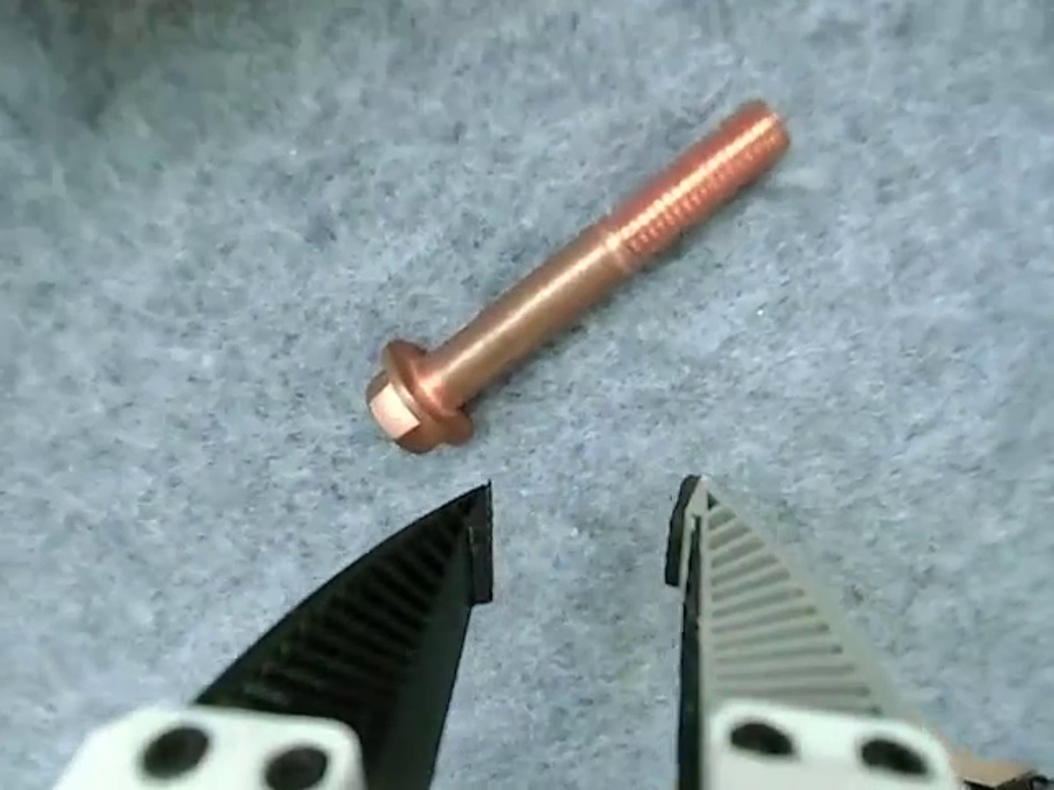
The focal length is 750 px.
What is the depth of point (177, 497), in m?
0.14
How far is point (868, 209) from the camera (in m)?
0.11
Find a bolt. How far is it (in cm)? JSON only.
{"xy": [577, 272], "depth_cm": 10.8}
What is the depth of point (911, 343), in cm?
12.2
